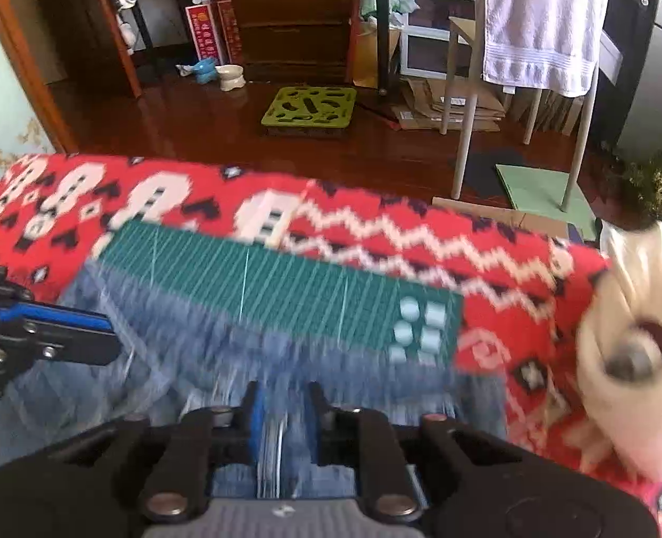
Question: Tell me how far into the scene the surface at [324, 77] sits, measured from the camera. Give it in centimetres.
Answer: 147.4 cm.

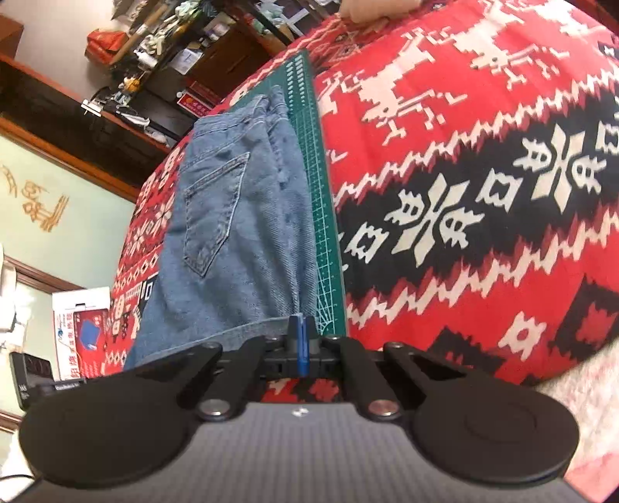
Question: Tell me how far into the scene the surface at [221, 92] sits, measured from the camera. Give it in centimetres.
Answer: 171.9 cm.

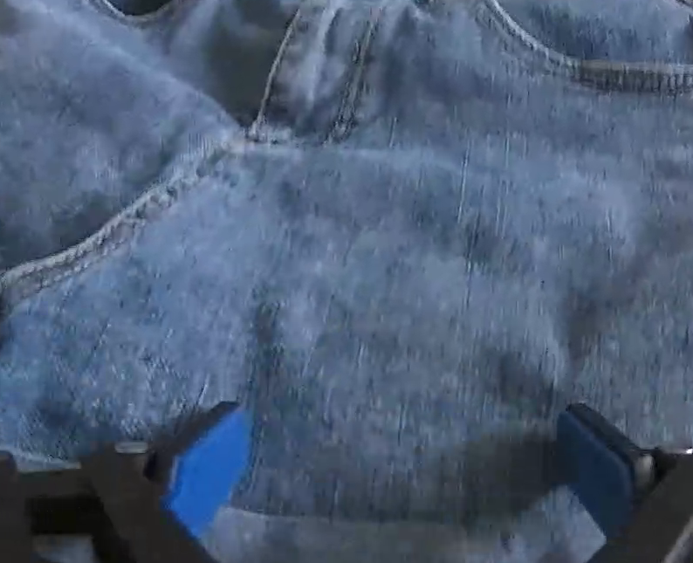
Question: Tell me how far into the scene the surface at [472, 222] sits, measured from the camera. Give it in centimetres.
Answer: 20.0 cm.

